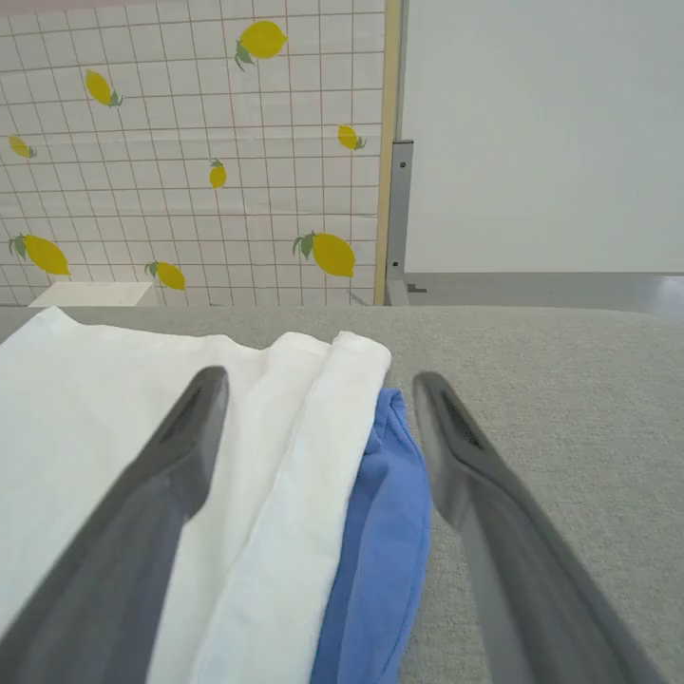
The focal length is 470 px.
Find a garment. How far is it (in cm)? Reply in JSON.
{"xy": [386, 538], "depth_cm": 19.5}
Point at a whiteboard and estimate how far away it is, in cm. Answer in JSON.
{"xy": [656, 136], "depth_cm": 87.6}
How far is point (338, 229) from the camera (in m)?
0.87
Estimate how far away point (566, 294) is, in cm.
108.8
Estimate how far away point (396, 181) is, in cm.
94.6
